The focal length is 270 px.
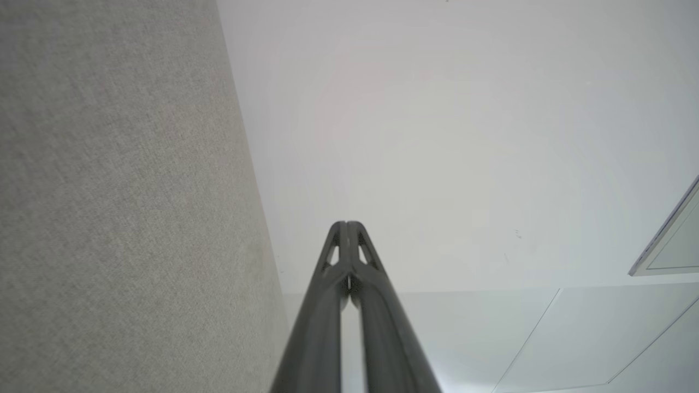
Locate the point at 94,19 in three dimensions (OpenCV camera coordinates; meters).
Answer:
(-0.143, -0.095, 0.140)

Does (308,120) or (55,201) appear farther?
(308,120)

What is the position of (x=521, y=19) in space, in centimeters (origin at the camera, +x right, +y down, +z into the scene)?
(28.3, -27.6, 42.2)

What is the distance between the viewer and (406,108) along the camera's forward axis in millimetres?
519

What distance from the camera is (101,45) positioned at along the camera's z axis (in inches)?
5.68

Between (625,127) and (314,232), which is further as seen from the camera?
(314,232)

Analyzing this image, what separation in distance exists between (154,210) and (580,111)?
25.76 inches

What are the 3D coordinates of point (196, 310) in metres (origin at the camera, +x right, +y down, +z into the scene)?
(-0.121, 0.097, 0.208)

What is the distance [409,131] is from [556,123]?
27.5 cm

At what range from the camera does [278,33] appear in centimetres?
46.6

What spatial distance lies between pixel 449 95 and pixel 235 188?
1.369 feet

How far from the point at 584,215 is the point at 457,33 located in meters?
0.499

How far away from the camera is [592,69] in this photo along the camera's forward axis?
0.439 m

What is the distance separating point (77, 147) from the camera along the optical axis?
0.428 feet

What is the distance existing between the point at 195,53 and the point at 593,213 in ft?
2.594

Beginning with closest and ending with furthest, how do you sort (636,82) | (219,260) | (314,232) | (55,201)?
1. (55,201)
2. (219,260)
3. (636,82)
4. (314,232)

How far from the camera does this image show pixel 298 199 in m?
0.641

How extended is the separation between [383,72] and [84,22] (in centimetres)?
42.9

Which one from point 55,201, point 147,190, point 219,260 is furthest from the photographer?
point 219,260

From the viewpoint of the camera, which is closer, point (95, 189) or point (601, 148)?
point (95, 189)

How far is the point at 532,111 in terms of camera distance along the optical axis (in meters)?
0.491

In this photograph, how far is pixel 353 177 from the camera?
0.601 meters

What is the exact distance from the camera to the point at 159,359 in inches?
6.73
